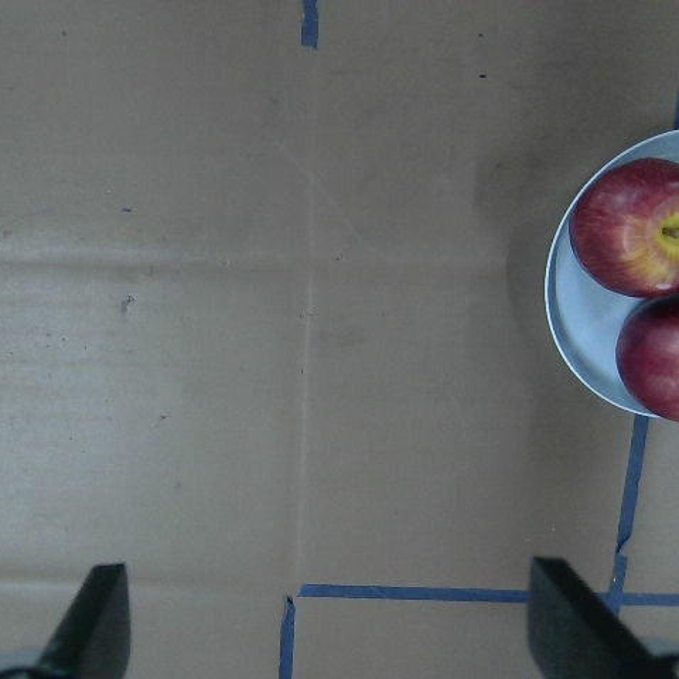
Should a centred tool travel away from or towards the left side of the frame to grab the apple at (648, 222)?
(A) towards
(B) away from
(B)
To keep the part of the plate at (586, 314) in the shot while discarding one half, left or right, which half goes?
(A) right
(B) left
(B)
Pulling the apple at (648, 222) to centre it in the picture: is the leading edge its right or left side?
(A) left
(B) right
(A)
